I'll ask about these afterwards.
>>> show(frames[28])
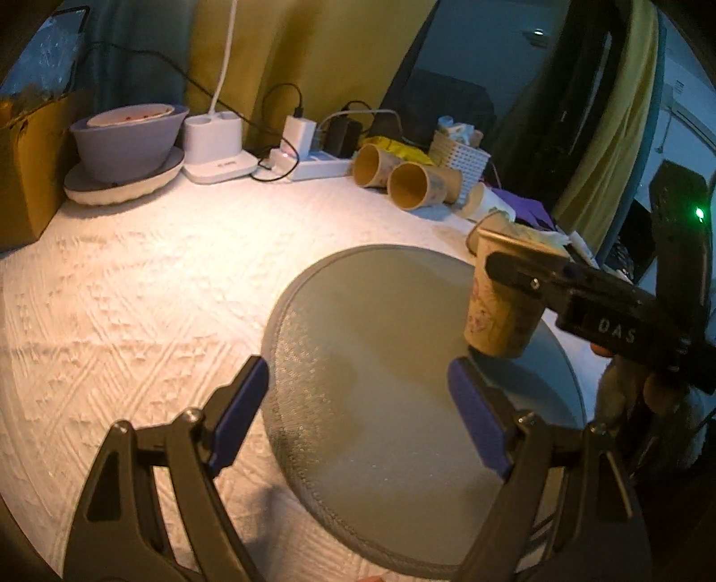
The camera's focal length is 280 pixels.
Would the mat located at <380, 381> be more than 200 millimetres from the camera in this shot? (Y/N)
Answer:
N
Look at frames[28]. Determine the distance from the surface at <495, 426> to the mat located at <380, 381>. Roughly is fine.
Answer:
I'd say 100 millimetres.
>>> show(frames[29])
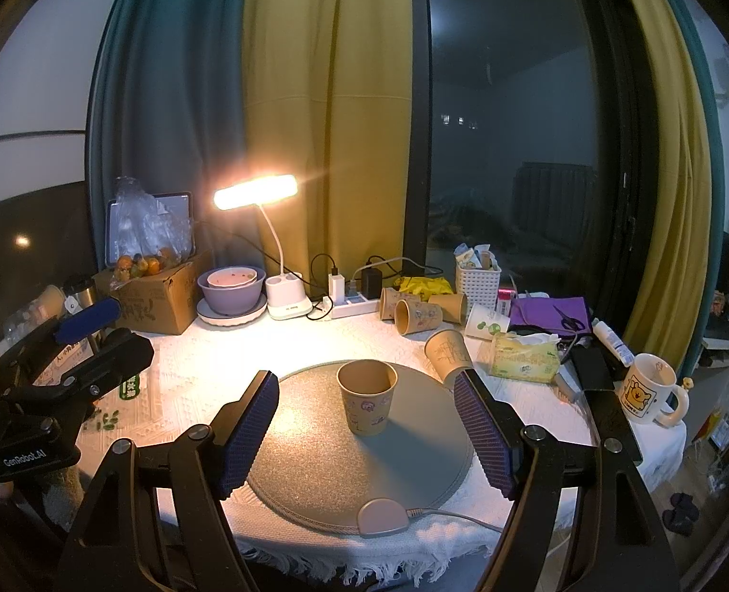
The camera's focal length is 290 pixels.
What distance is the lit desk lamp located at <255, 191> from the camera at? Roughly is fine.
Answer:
474 millimetres from the camera.
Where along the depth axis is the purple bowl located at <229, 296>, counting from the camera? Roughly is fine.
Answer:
The depth is 580 millimetres.
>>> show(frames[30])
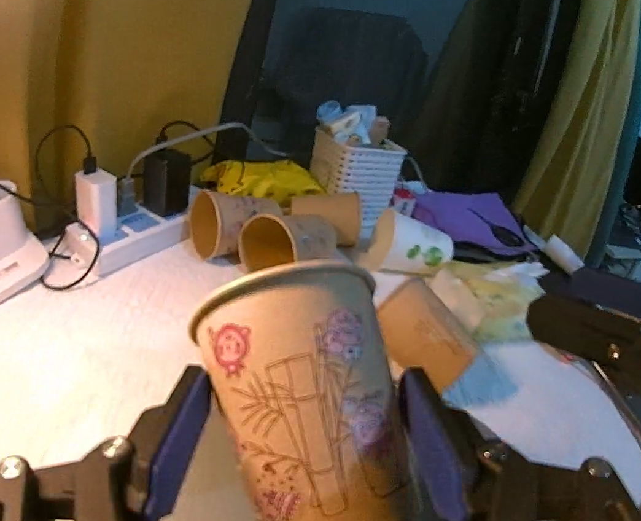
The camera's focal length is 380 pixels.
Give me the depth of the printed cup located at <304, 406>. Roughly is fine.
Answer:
Somewhere near 93 millimetres.
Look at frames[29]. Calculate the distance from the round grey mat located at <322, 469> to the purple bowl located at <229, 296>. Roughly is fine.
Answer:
It's about 422 millimetres.
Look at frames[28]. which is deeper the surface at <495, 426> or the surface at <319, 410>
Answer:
The surface at <319, 410> is further.
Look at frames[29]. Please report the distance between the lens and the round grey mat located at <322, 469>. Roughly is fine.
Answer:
I'd estimate 297 millimetres.
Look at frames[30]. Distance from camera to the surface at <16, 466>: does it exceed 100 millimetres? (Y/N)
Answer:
N
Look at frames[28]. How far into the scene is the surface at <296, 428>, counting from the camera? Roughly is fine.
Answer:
That's 129 millimetres.
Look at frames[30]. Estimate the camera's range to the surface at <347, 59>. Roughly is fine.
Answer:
It's about 635 millimetres away.
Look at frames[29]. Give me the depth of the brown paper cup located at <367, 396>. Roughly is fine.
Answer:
I'd estimate 309 millimetres.
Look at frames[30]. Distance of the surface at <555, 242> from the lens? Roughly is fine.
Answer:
The surface at <555, 242> sits about 482 millimetres away.
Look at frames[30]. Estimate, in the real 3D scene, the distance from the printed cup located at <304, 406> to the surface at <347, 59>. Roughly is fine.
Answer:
Straight line: 684 millimetres.
